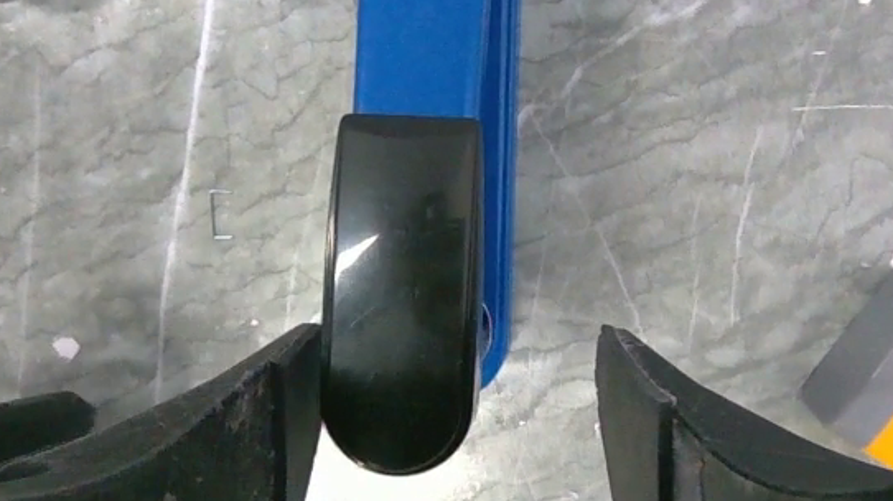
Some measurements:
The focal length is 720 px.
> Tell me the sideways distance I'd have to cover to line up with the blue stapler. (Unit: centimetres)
0.6 left
